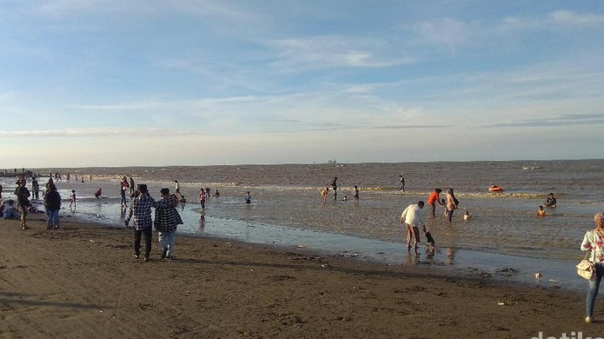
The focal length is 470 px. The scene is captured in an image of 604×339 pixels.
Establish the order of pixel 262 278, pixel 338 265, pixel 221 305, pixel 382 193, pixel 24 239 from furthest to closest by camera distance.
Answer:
pixel 382 193
pixel 24 239
pixel 338 265
pixel 262 278
pixel 221 305

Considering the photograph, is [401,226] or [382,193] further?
[382,193]

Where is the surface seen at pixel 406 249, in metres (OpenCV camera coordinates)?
(3.21, 2.45, 14.39)

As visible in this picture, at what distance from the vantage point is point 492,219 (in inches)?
892

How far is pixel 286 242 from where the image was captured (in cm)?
1594

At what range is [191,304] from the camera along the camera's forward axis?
25.5 feet

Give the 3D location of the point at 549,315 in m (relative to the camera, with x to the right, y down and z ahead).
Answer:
(4.06, 2.39, 7.65)

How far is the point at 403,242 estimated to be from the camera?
15.8 m

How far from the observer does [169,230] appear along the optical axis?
1149cm

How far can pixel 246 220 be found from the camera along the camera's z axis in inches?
913

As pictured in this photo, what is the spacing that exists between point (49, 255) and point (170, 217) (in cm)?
329

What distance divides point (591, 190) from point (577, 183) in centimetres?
1010

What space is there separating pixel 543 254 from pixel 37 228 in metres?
17.2

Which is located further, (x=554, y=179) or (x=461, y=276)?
(x=554, y=179)

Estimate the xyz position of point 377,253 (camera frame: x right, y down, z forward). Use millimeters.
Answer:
(2226, 2469, 13747)

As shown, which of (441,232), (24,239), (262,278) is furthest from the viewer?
(441,232)

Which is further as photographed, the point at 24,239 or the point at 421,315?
the point at 24,239

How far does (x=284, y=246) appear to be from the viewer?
15.1 m

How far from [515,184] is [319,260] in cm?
4798

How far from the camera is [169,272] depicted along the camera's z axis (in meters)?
10.2

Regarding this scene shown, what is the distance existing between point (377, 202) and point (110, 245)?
74.9 feet

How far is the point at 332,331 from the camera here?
21.8ft

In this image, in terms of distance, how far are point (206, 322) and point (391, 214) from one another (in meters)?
19.2
